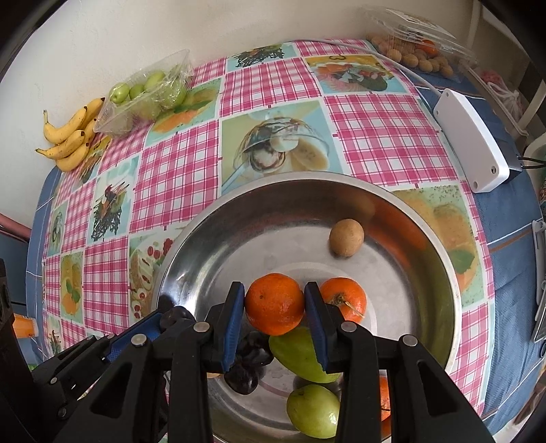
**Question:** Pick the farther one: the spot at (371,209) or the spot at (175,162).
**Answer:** the spot at (175,162)

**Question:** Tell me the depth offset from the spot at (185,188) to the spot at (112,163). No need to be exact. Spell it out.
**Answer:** five centimetres

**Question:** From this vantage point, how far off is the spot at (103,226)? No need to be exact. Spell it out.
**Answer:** twenty-two centimetres

